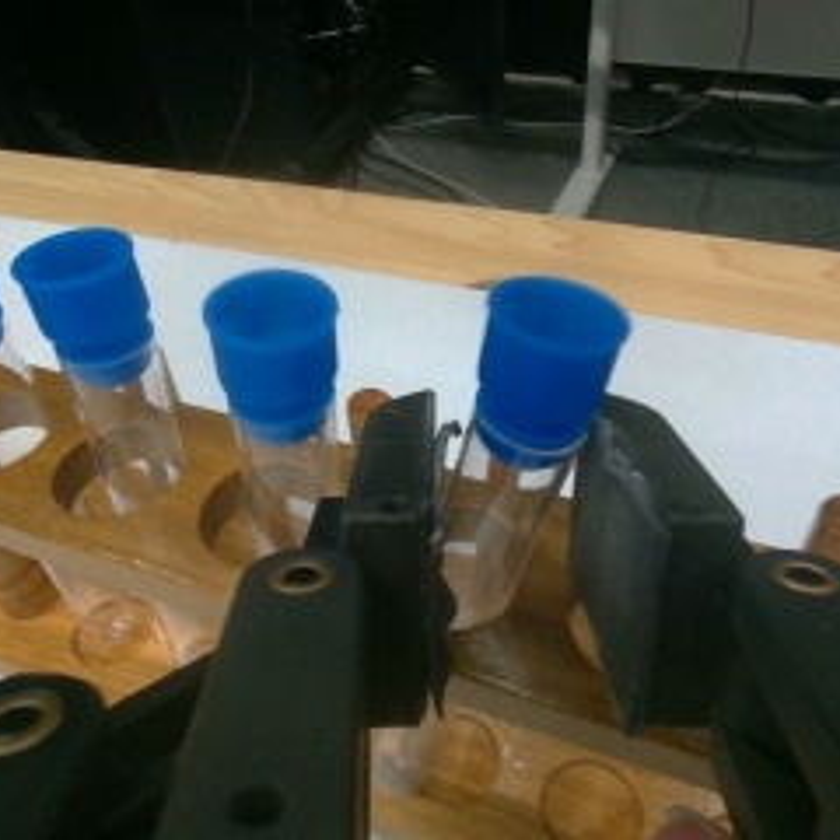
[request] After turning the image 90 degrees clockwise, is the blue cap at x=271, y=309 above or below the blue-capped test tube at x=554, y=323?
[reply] above
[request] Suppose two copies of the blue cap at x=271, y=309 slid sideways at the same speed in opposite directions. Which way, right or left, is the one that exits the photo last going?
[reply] right
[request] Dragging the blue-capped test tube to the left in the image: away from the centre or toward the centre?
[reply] toward the centre
